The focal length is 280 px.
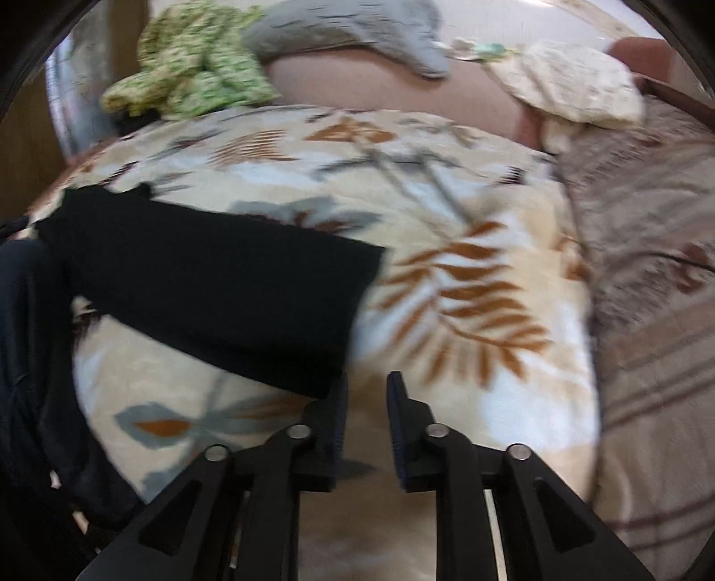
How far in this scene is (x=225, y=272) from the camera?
6.45 inches

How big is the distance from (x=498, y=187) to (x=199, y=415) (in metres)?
0.281

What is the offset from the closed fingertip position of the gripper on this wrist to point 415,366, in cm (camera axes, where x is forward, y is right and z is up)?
(2.1, 2.7, 0.4)

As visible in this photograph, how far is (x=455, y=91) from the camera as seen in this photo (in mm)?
431

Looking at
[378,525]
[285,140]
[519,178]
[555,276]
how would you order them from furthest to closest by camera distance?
[285,140] > [519,178] > [555,276] > [378,525]

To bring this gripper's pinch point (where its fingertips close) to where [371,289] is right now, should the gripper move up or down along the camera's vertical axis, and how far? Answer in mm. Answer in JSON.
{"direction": "up", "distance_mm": 49}

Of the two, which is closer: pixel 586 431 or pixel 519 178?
pixel 586 431

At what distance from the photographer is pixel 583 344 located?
156mm

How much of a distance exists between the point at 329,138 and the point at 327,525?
17.57 inches

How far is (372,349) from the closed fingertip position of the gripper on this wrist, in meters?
0.023

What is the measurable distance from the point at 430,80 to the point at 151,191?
0.570 metres

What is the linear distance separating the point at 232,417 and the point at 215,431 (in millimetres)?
14

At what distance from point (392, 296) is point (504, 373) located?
0.287 ft

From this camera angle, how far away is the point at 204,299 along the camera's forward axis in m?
0.154

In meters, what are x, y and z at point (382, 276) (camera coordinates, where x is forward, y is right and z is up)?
(0.193, 0.013, 0.022)

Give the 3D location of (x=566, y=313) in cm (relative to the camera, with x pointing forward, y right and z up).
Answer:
(16.4, 15.0, -0.5)

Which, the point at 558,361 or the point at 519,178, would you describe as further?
the point at 519,178

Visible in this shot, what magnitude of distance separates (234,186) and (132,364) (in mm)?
222

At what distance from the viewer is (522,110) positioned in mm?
404

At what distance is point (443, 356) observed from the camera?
0.498ft

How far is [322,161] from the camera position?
312mm

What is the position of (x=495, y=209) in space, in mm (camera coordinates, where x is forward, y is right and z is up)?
(191, 104, 78)

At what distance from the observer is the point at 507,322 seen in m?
0.151

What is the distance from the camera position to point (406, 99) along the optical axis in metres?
0.474

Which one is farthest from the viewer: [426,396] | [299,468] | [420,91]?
[420,91]

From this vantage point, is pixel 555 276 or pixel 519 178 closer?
pixel 555 276

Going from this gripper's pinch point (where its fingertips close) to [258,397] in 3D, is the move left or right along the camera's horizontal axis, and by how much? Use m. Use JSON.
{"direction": "left", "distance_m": 0.059}
